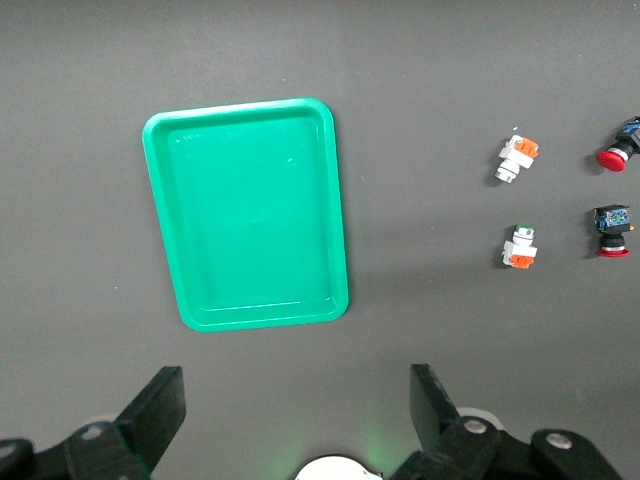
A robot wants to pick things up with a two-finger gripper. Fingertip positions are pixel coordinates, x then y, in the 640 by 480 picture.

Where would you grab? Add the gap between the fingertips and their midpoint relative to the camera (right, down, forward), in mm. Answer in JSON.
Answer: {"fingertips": [[490, 151], [533, 165]], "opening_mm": 69, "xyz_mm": [277, -126, 563]}

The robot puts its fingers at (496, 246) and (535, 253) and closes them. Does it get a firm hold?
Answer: Yes

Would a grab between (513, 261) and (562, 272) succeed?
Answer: No

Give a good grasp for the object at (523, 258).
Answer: [[502, 266], [532, 224]]

